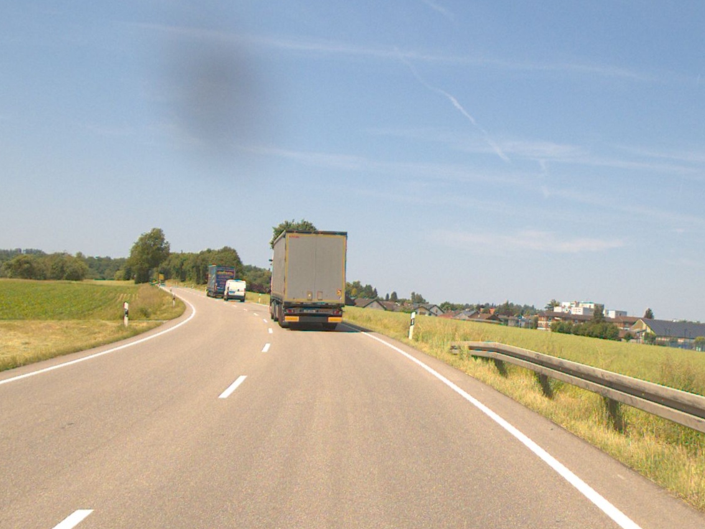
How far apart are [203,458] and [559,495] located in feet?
11.6

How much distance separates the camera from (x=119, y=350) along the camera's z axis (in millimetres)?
26530

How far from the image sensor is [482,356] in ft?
71.8

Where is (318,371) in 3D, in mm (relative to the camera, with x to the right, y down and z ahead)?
(-689, 2080, 20368)

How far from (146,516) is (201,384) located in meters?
10.4

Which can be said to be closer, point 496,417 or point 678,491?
point 678,491

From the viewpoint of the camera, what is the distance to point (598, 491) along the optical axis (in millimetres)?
7919

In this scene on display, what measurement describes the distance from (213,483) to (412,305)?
28333mm

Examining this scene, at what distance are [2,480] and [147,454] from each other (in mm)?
1613

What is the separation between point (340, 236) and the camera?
40.7 m

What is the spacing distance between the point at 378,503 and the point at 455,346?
53.8 feet

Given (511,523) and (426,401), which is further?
(426,401)

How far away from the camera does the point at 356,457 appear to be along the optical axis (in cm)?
964

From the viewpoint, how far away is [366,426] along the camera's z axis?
1209 cm

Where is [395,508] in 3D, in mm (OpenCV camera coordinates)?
(316, 1713, 7354)

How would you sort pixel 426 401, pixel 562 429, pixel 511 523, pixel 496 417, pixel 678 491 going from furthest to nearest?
pixel 426 401 > pixel 496 417 > pixel 562 429 > pixel 678 491 > pixel 511 523

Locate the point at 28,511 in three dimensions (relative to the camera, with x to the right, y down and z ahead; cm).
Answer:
(-230, 167, 722)

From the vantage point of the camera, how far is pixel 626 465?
925 cm

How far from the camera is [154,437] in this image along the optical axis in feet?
35.7

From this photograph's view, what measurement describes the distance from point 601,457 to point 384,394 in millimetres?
6692

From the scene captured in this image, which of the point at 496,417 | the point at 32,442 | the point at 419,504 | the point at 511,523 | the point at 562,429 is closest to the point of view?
the point at 511,523

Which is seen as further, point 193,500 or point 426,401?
point 426,401

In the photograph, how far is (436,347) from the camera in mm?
28768
